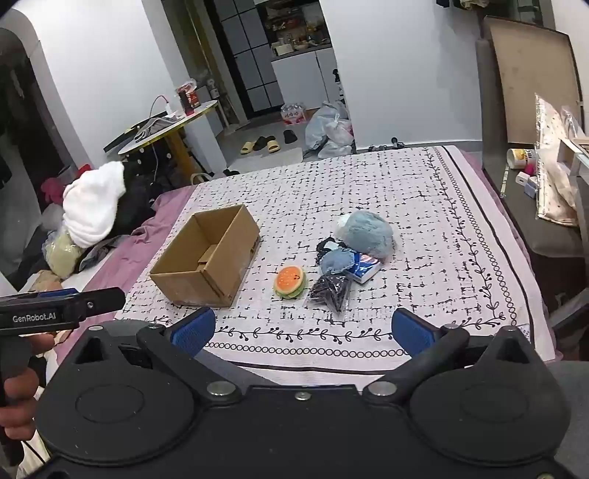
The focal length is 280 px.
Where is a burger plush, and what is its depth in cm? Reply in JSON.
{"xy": [290, 282], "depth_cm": 44.4}
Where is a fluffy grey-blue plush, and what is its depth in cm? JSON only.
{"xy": [368, 234], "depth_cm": 45.0}
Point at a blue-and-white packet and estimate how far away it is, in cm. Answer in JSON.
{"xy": [366, 265], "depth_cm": 44.7}
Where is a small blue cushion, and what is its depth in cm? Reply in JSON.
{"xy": [337, 261], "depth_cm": 45.4}
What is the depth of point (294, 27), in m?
2.39
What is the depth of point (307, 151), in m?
2.00
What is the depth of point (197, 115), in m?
1.01
